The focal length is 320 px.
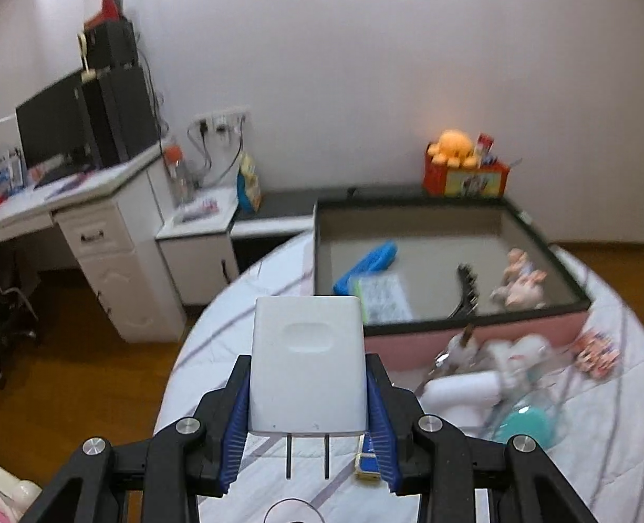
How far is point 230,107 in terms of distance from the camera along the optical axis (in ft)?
3.946

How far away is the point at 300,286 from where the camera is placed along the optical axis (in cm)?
36.9

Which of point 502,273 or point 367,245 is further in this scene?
point 367,245

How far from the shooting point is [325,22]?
1.009m

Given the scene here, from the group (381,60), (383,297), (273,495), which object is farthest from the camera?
(381,60)

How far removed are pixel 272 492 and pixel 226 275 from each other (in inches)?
43.02

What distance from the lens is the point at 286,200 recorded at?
1325 mm

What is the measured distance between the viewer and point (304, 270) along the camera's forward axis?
0.393m

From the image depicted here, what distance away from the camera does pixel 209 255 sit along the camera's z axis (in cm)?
115.8

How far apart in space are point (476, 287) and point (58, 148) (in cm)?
164.9

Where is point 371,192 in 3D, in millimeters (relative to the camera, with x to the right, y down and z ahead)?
(208, -288, 1325)

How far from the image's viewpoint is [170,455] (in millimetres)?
58

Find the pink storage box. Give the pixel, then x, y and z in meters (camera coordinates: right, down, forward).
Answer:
(444,271), at (0.147, 0.011, 0.370)

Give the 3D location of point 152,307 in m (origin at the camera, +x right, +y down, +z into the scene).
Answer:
(-0.653, 0.173, 1.121)

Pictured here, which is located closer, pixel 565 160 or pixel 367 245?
pixel 367 245

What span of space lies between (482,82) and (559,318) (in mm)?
1309

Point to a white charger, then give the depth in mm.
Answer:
(306,365), 100 mm

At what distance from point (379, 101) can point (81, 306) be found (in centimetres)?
184.9

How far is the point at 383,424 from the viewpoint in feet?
0.256
